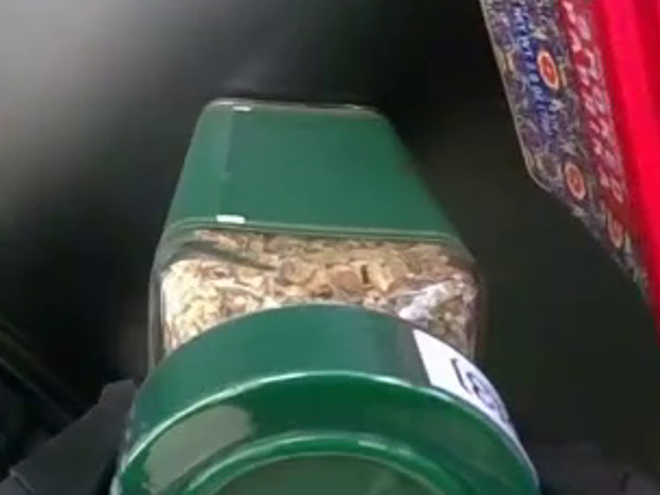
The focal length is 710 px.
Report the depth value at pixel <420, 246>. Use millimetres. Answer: 92 millimetres
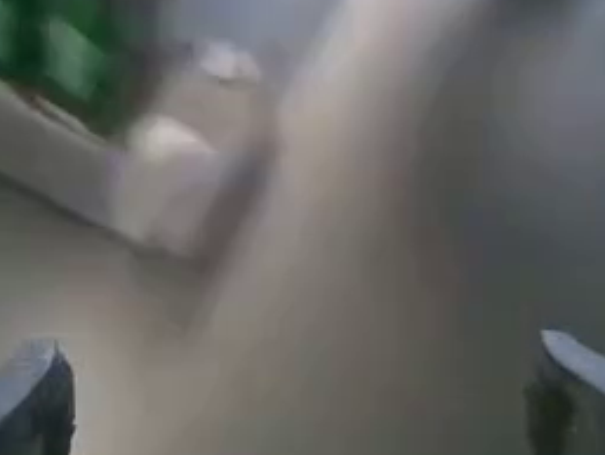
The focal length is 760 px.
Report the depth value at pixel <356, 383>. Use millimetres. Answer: 325 millimetres
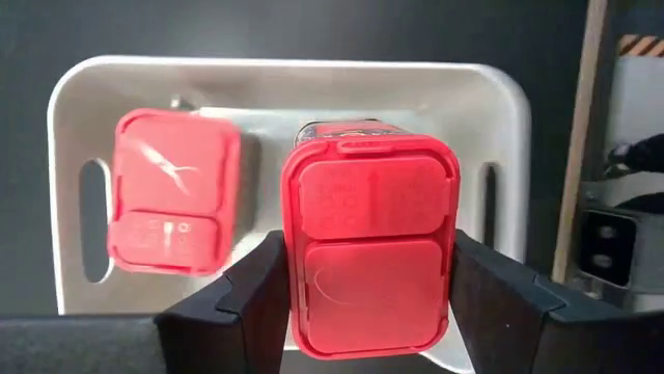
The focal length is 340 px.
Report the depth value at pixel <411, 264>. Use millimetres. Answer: 94 millimetres
